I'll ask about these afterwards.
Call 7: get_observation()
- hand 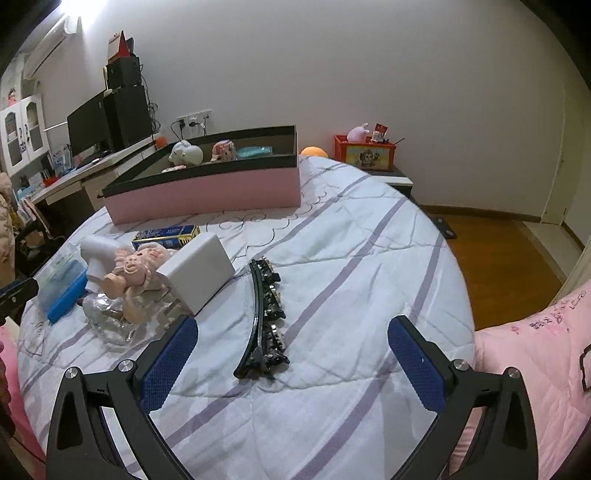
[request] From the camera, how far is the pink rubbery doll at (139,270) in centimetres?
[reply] 12.3 cm
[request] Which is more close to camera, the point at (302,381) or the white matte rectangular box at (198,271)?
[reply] The point at (302,381)
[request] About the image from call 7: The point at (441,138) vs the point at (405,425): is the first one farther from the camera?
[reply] Yes
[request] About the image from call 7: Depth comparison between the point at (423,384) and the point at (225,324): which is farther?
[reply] The point at (225,324)
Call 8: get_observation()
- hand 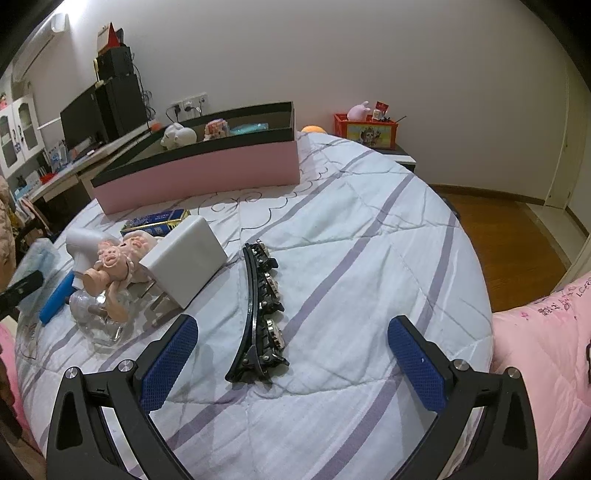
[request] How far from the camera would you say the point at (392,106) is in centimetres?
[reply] 108.9 cm
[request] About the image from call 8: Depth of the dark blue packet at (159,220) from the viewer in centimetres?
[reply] 18.8 cm
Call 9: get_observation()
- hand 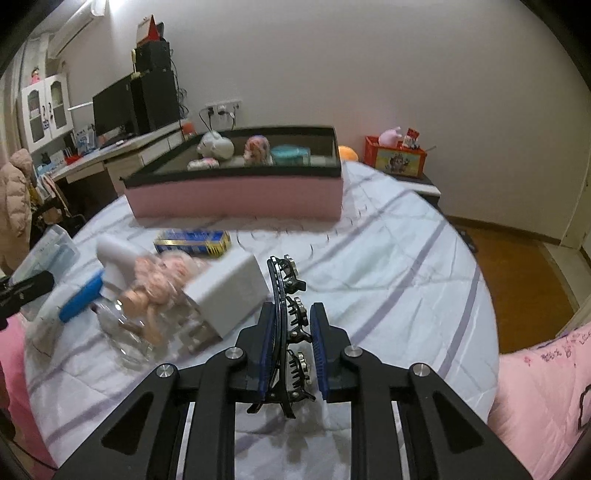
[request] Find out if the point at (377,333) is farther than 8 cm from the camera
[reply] Yes
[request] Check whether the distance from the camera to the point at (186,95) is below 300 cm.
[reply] Yes
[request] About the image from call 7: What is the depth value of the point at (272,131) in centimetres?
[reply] 40.4 cm
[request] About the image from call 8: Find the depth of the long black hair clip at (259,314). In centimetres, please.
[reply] 11.6 cm
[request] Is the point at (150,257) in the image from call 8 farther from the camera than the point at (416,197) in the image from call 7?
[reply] No
